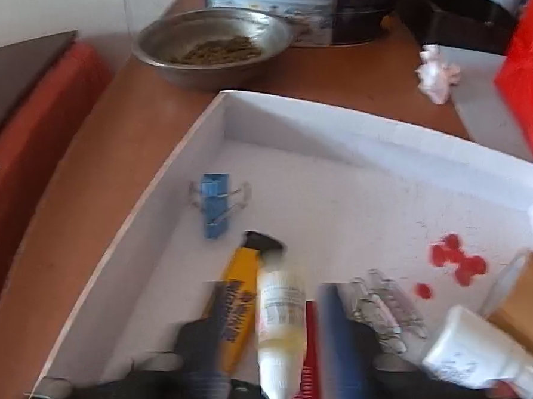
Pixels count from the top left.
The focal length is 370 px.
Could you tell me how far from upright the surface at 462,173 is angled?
8°
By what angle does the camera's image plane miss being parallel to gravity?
49°
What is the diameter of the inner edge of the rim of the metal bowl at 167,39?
13.6 cm
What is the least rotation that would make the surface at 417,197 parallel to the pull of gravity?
89°
